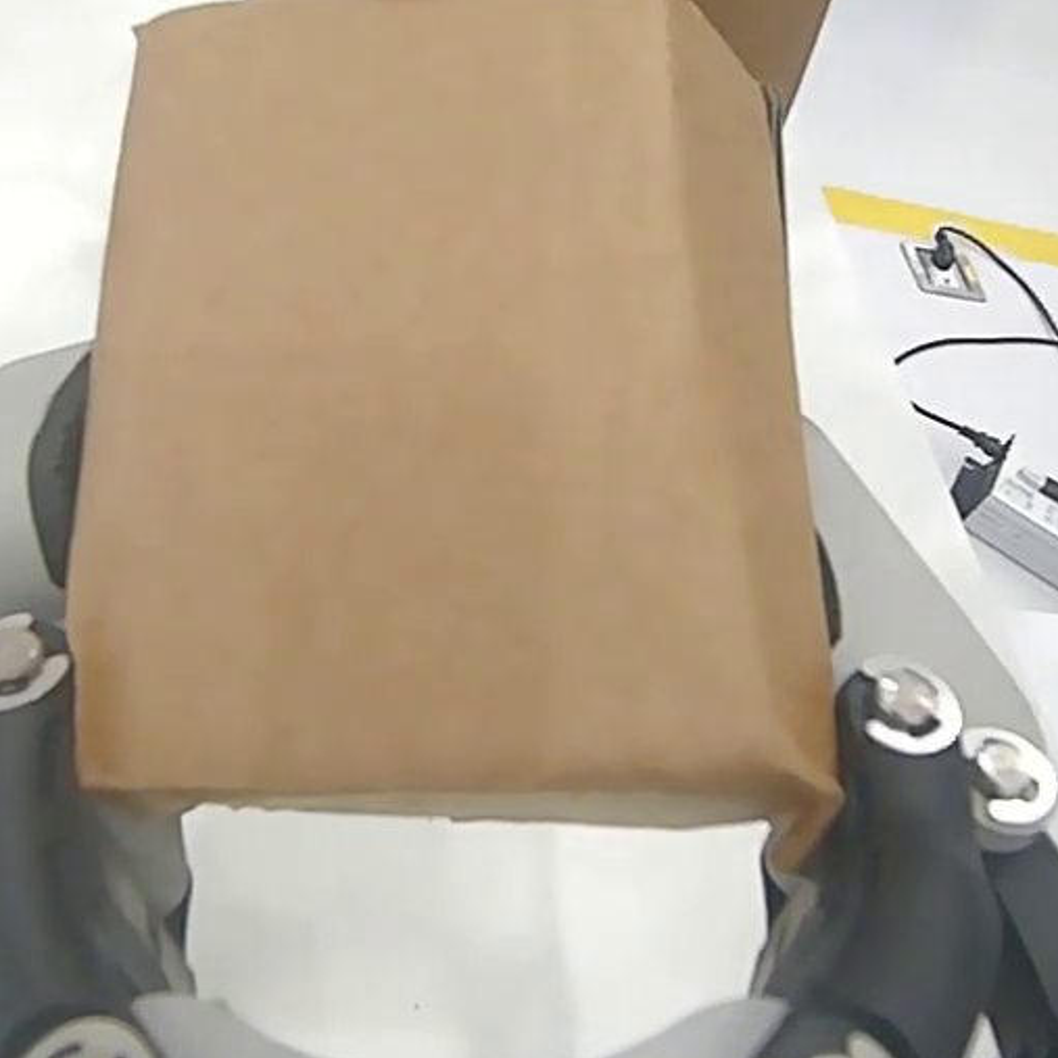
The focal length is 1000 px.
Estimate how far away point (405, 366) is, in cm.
9.3
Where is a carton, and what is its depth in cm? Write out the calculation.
Position in the image: (447, 401)
Edge pixels: (105, 279), (789, 338)
Span in pixels = sqrt((789 - 105)^2 + (338 - 279)^2) = 687 px
True span ≈ 6.9 cm
Depth = focal length * true span / span in pixels = 1000 * 6.9 / 687 = 10.0 cm
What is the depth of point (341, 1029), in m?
0.21
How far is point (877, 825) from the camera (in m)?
0.08
